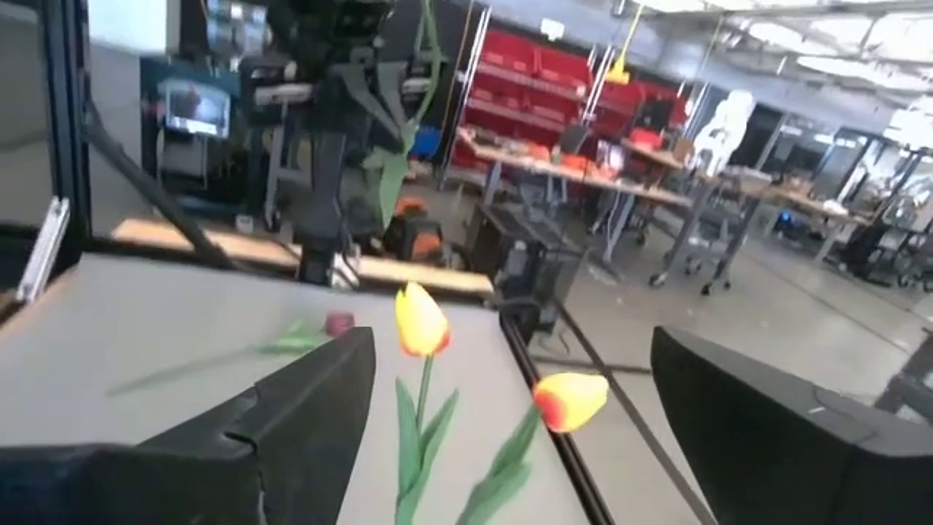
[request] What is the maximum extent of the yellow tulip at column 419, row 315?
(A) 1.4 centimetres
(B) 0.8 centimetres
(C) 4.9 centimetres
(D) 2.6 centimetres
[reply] C
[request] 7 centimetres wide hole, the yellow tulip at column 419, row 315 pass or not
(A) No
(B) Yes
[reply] B
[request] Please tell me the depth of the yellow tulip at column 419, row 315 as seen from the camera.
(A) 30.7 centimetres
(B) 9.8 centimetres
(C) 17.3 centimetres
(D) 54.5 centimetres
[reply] A
